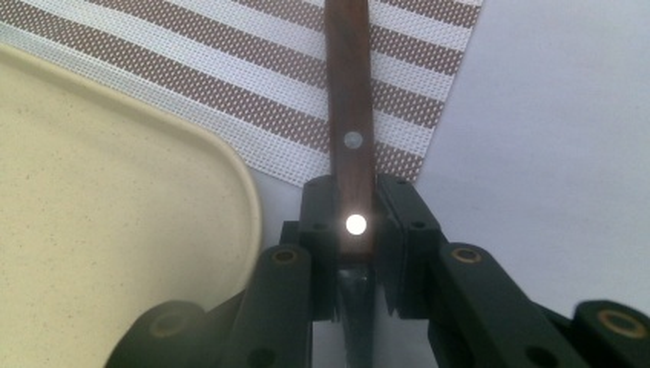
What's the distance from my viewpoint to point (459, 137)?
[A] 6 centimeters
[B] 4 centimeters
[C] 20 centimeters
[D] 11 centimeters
[D] 11 centimeters
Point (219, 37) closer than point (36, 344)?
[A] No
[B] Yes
[A] No
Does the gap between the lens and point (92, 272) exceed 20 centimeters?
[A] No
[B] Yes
[A] No
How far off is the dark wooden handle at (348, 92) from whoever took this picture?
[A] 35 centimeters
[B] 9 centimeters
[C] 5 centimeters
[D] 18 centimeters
[B] 9 centimeters
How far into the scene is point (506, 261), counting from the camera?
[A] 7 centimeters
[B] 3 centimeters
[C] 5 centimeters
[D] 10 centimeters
[D] 10 centimeters
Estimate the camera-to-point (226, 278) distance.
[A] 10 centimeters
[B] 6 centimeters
[A] 10 centimeters
